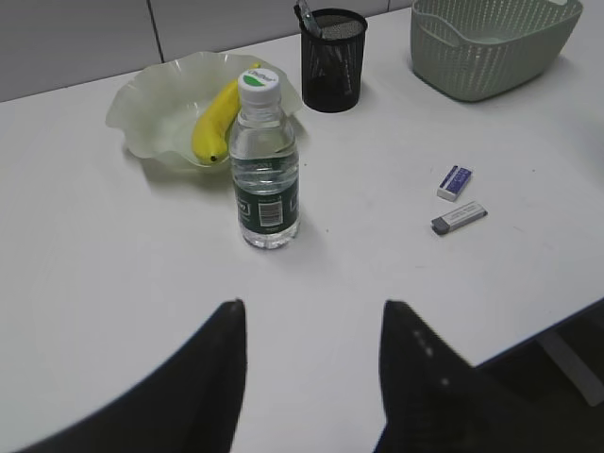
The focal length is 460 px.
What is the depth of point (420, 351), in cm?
9.1
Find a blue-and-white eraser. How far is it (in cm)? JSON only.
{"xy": [458, 176], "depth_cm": 49.7}
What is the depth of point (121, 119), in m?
0.52
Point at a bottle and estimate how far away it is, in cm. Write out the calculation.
Location: (262, 150)
Edges: (232, 162), (297, 154)
Apparent span = √((297 − 232)² + (162 − 154)²) = 65 px
True span ≈ 5.3 cm
Distance from the camera = focal length × true span / apparent span = 460 × 5.3 / 65 = 37.5 cm
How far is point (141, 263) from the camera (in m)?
0.44
